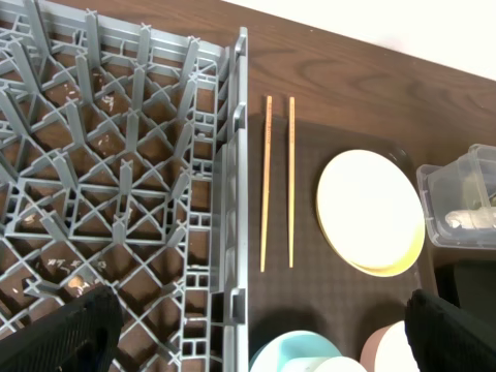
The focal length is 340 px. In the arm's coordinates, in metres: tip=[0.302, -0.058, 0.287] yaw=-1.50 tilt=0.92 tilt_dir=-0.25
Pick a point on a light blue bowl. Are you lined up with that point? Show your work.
Light blue bowl: pixel (298, 344)
Spot straight below the gripper: (153, 319)
Error right in the picture ≈ 0.144 m
Error up in the picture ≈ -0.022 m
Picture right, in the arm's axes = (cos(yaw), sin(yaw)) = (cos(-1.50), sin(-1.50)) = (0.071, -0.997)
Picture up, in the arm's axes = (-sin(yaw), cos(yaw)) = (0.997, 0.071)
Move = error right * picture right + error up * picture up = 0.144 * (0.071, -0.997) + (-0.022) * (0.997, 0.071) = (-0.012, -0.145) m
Goal = tip + move = (0.302, -0.058) + (-0.012, -0.145) = (0.290, -0.203) m
Length of the move = sqrt((-0.012)^2 + (-0.145)^2) = 0.145 m
Lined up (within 0.02 m)? 0.145 >= 0.02, so no
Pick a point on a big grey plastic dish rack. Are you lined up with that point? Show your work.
Big grey plastic dish rack: pixel (162, 84)
Spot straight below the gripper: (153, 319)
Error right in the picture ≈ -0.026 m, ignoring height (the point only appears right of the landing spot because of the viewpoint)
Error up in the picture ≈ 0.281 m
Picture right, in the arm's axes = (cos(yaw), sin(yaw)) = (cos(-1.50), sin(-1.50)) = (0.071, -0.997)
Picture up, in the arm's axes = (-sin(yaw), cos(yaw)) = (0.997, 0.071)
Move = error right * picture right + error up * picture up = -0.026 * (0.071, -0.997) + 0.281 * (0.997, 0.071) = (0.278, 0.046) m
Goal = tip + move = (0.302, -0.058) + (0.278, 0.046) = (0.580, -0.012) m
Length of the move = sqrt(0.278^2 + 0.046^2) = 0.282 m
Lined up (within 0.02 m)? 0.282 >= 0.02, so no
